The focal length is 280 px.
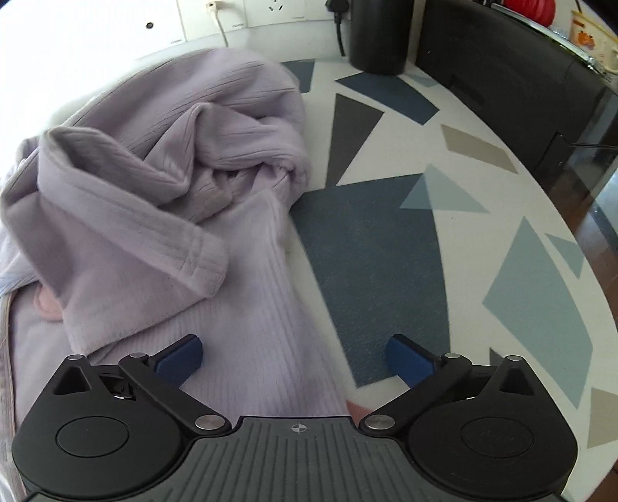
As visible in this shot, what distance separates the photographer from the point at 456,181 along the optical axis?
216 millimetres

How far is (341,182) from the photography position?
216mm

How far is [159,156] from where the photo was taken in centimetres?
16.0

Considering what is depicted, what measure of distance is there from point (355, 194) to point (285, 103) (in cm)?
9.1

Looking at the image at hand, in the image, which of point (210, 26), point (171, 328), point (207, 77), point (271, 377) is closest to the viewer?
point (271, 377)

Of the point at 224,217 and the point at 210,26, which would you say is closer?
the point at 224,217

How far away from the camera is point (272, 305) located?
0.451ft

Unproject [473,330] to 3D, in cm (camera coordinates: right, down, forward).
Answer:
(11.2, 4.0, 15.4)

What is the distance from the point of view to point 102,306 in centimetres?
13.9

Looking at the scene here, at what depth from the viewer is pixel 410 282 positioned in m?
0.173

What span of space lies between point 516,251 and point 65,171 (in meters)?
0.306

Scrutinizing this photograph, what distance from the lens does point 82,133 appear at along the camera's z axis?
12.2cm

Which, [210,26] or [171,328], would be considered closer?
[171,328]

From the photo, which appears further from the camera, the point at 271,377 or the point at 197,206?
the point at 197,206

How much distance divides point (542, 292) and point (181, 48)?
19.56 inches

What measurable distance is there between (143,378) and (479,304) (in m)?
0.189

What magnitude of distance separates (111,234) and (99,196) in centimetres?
2.1

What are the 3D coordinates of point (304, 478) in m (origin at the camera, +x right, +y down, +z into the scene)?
(0.002, 0.037, 0.041)

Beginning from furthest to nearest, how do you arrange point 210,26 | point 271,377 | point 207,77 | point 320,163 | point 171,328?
point 210,26 > point 320,163 > point 207,77 > point 171,328 > point 271,377

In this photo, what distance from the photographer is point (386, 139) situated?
0.243 meters

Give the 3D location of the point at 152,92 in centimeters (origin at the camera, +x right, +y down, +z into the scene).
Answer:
(-10.7, -13.0, 16.8)

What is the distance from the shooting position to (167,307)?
14.8 cm

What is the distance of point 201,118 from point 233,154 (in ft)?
0.114
